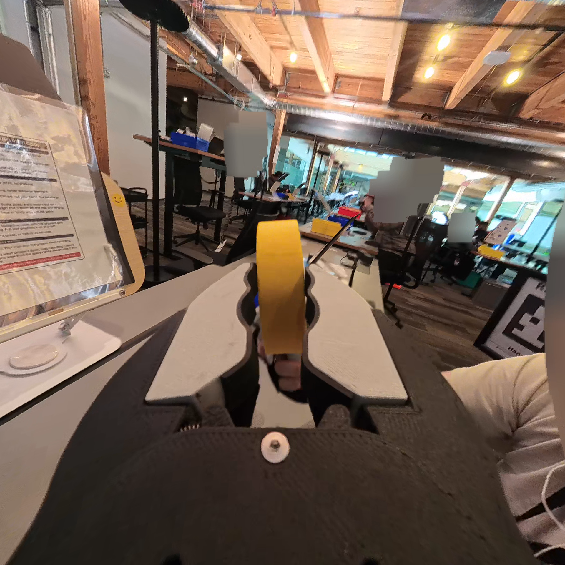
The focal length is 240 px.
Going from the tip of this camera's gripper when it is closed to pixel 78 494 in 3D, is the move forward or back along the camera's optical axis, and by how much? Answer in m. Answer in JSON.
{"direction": "back", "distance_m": 0.098}

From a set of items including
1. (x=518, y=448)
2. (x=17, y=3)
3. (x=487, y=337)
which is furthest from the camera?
(x=17, y=3)

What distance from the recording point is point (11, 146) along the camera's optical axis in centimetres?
31.6

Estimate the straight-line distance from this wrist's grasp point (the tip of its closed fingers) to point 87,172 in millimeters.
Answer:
455

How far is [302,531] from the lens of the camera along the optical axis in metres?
0.04

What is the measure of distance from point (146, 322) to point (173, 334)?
605mm

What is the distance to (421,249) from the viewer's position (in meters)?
2.18

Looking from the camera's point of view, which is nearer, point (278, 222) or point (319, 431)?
point (319, 431)

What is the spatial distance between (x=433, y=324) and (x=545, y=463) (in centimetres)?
275.2

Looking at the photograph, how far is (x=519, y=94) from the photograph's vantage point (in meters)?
4.31

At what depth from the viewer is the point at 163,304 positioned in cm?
67.9

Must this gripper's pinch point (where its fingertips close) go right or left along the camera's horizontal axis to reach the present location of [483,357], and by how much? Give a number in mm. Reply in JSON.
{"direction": "right", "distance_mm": 1880}

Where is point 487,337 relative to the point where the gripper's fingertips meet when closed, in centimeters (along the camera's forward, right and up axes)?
(66.5, 70.0, -19.7)

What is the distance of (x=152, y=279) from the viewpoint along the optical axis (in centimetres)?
208.0

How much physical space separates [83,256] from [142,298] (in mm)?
307

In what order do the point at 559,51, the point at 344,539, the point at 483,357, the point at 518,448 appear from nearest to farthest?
the point at 344,539
the point at 518,448
the point at 483,357
the point at 559,51

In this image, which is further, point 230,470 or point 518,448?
point 518,448

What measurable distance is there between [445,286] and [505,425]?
4690 mm

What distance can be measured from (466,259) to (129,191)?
5014 millimetres

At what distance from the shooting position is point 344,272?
1.46 metres

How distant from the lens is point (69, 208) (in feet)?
1.25

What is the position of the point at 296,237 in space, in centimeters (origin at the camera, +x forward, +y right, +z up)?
(13.6, 0.8, 2.6)

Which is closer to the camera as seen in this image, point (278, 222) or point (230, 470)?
point (230, 470)

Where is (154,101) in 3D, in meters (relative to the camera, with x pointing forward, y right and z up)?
(1.654, -0.894, 1.264)

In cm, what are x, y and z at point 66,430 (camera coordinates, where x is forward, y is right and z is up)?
(34.3, -31.3, -21.5)

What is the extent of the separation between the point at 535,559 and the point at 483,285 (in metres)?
4.74

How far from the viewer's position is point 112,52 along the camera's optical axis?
392.4 centimetres
